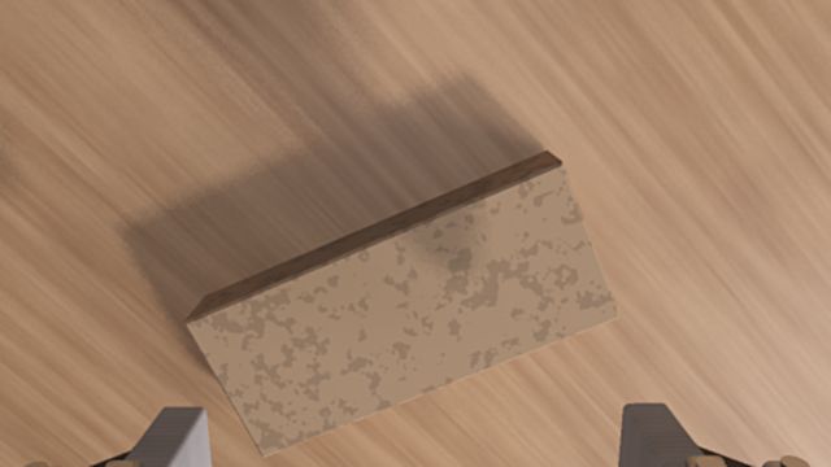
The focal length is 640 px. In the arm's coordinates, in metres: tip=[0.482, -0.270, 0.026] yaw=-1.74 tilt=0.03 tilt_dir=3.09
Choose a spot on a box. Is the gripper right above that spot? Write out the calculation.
Box: at (405, 305)
Spot straight below the gripper: (413, 366)
Error right in the picture ≈ -0.002 m
Error up in the picture ≈ 0.018 m
Picture right, in the arm's axes = (cos(yaw), sin(yaw)) = (cos(-1.74), sin(-1.74)) = (-0.168, -0.986)
Picture up, in the arm's axes = (-sin(yaw), cos(yaw)) = (0.986, -0.168)
Move = error right × picture right + error up × picture up = -0.002 × (-0.168, -0.986) + 0.018 × (0.986, -0.168) = (0.018, -0.001) m
New position = tip + move = (0.482, -0.270) + (0.018, -0.001) = (0.500, -0.271) m
Distance to move = √(0.018² + (-0.001)²) = 0.018 m
Lined up (within 0.02 m)? 0.018 < 0.02, so yes
